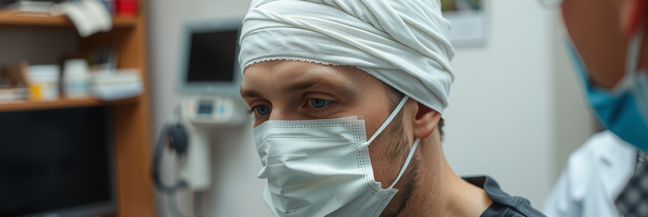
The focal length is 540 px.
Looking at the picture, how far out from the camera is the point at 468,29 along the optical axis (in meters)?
1.91

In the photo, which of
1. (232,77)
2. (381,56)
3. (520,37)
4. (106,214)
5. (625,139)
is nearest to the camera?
(625,139)

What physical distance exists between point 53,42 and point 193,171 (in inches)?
43.5

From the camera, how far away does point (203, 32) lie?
7.92ft

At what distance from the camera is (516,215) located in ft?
3.52

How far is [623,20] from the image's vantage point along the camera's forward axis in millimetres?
589

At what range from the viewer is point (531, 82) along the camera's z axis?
73.5 inches

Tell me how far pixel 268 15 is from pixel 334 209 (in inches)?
15.9

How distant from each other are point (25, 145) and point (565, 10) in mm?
2435

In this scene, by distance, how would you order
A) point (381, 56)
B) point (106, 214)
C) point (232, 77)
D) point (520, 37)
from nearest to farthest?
point (381, 56)
point (520, 37)
point (232, 77)
point (106, 214)

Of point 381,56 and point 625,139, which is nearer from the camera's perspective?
point 625,139

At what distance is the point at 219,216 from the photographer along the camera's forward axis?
2594 millimetres

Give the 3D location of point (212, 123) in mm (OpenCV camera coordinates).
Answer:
(-488, 67, 2365)

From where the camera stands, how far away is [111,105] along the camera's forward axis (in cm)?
279

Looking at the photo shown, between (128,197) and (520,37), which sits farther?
(128,197)

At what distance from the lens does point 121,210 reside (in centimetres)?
284

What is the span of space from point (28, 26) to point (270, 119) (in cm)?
214

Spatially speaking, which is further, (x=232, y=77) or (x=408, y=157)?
(x=232, y=77)

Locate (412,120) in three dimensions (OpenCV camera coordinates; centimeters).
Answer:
(18, 2, 111)

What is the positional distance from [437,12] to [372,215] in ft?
1.48

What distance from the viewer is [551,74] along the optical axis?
6.06ft

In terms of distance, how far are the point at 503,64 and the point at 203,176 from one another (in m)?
1.40

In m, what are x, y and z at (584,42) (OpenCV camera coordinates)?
(0.33, -0.08, 0.69)
